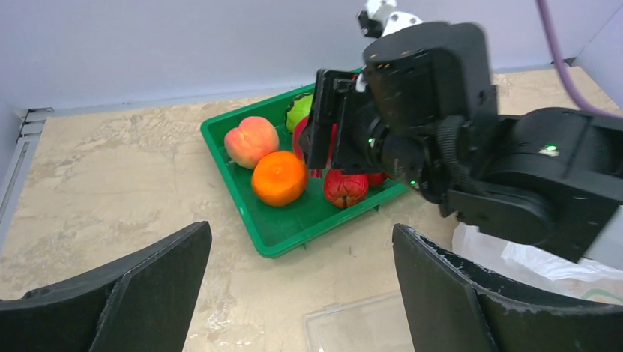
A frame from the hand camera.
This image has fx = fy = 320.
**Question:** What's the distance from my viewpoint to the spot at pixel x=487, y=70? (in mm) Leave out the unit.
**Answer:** 193

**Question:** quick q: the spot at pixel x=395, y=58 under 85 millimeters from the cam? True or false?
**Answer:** False.

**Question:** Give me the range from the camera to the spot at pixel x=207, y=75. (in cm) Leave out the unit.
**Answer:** 60.8

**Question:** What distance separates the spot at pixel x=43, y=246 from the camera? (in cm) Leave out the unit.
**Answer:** 44.9

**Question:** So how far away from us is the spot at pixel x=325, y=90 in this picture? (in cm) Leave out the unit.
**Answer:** 29.7

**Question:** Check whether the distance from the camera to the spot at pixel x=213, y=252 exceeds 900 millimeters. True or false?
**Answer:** False.

